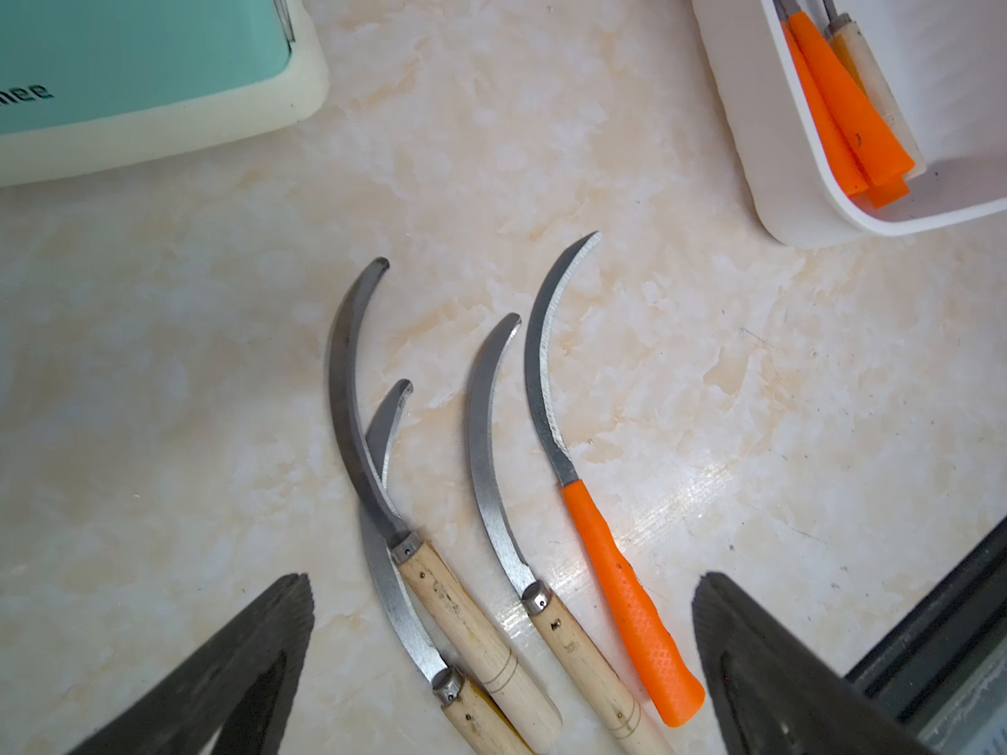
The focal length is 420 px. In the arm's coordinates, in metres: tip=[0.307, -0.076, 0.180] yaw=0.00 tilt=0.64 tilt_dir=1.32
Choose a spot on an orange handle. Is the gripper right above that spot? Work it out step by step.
Orange handle: at (626, 589)
Spot straight below the gripper: (448, 491)
Error right in the image ~ 0.109 m
Error up in the image ~ -0.057 m
Image right, in the arm's axes = (cos(yaw), sin(yaw)) = (cos(0.00), sin(0.00)) = (1.000, 0.000)
Image up, in the arm's axes = (-sin(yaw), cos(yaw)) = (0.000, 1.000)
Move = error right * image right + error up * image up = 0.109 * (1.000, 0.000) + (-0.057) * (0.000, 1.000) = (0.109, -0.057) m
New position = tip + move = (0.307, -0.076) + (0.109, -0.057) = (0.416, -0.133) m
Distance to move = sqrt(0.109**2 + (-0.057)**2) = 0.123 m
Lined up (within 0.02 m)? 0.123 >= 0.02, so no
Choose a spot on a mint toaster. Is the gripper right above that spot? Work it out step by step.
Mint toaster: at (85, 86)
Spot straight below the gripper: (448, 491)
Error right in the image ~ -0.172 m
Error up in the image ~ 0.181 m
Image right, in the arm's axes = (cos(yaw), sin(yaw)) = (cos(0.00), sin(0.00)) = (1.000, 0.000)
Image up, in the arm's axes = (-sin(yaw), cos(yaw)) = (0.000, 1.000)
Move = error right * image right + error up * image up = -0.172 * (1.000, 0.000) + 0.181 * (0.000, 1.000) = (-0.172, 0.181) m
New position = tip + move = (0.307, -0.076) + (-0.172, 0.181) = (0.135, 0.105) m
Distance to move = sqrt((-0.172)**2 + 0.181**2) = 0.250 m
Lined up (within 0.02 m)? 0.250 >= 0.02, so no
